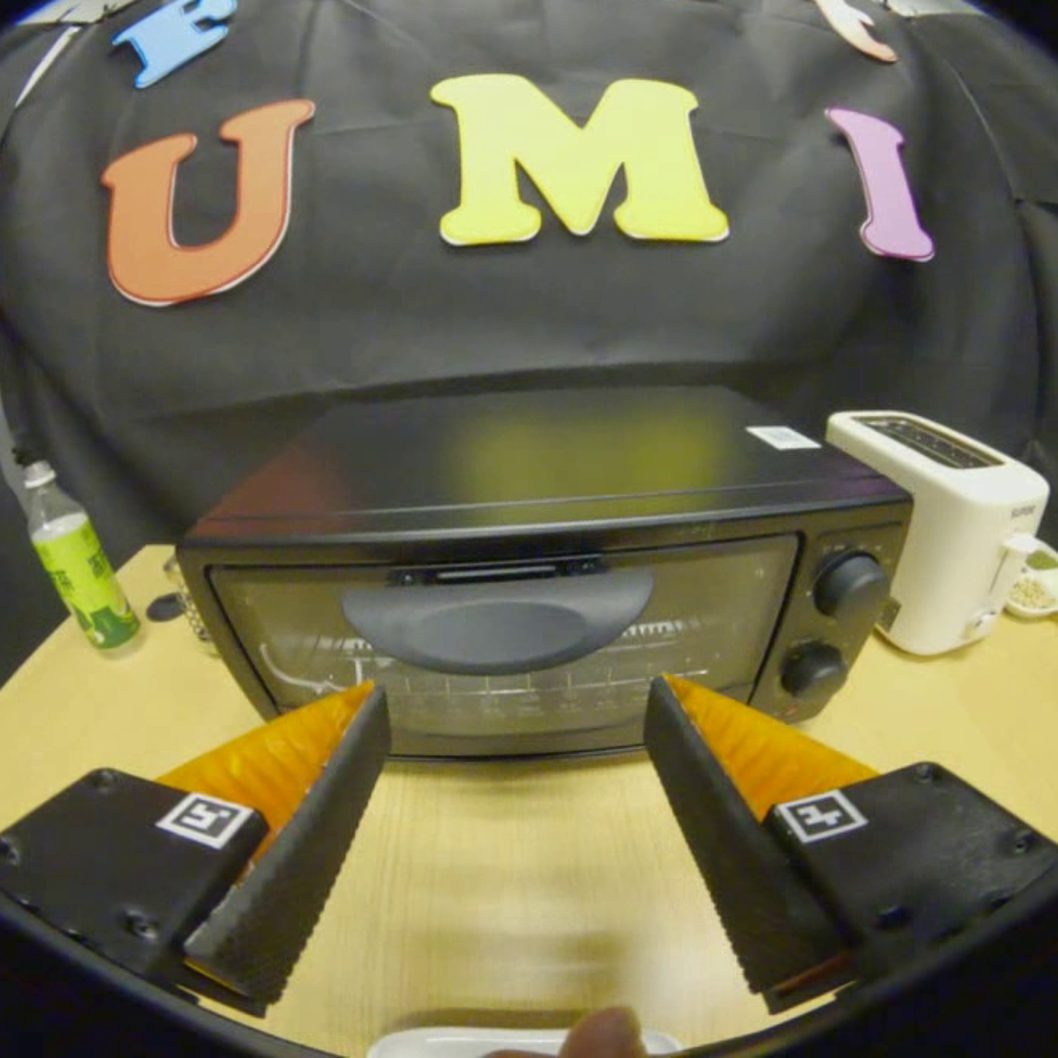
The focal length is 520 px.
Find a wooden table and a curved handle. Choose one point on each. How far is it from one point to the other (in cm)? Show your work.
Wooden table: pixel (504, 866), depth ~ 21.0 cm
Curved handle: pixel (498, 621), depth ~ 17.3 cm
Difference across the image ~ 17.2 cm
Depth difference = 21.0 - 17.3 = 3.7 cm
Straight-line distance = sqrt(difference across the image**2 + depth difference**2) = sqrt(17.2**2 + 3.7**2) = 17.6 cm
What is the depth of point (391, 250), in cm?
50.1
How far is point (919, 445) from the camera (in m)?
0.317
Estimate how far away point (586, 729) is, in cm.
24.7
